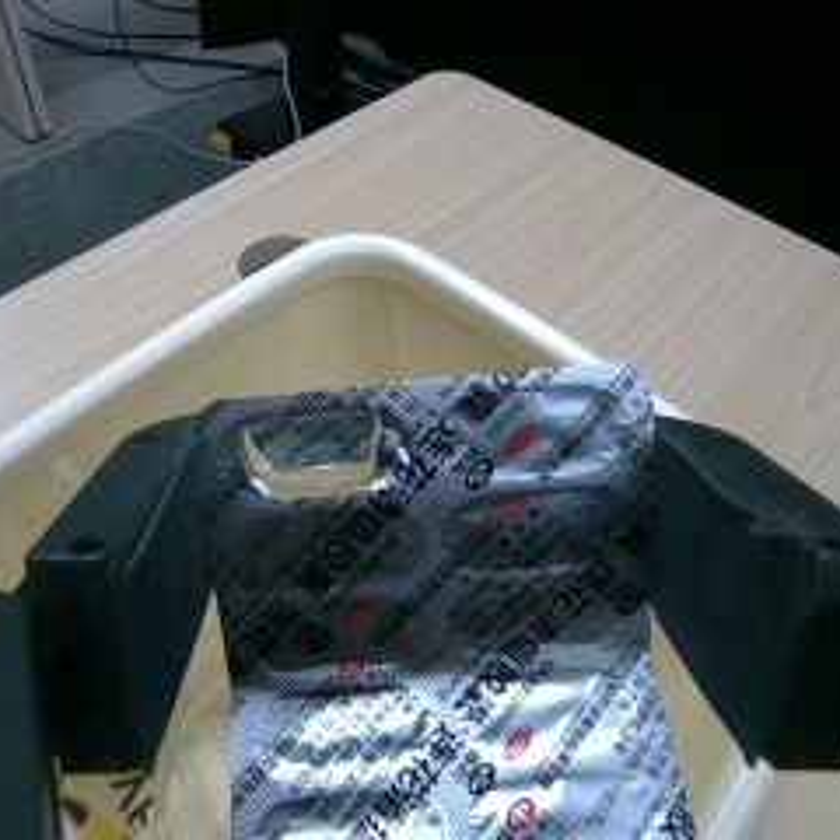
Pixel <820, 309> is 0 cm above the table.
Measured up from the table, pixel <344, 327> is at 13 cm.
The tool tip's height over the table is 20 cm.
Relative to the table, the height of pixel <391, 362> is 11 cm.
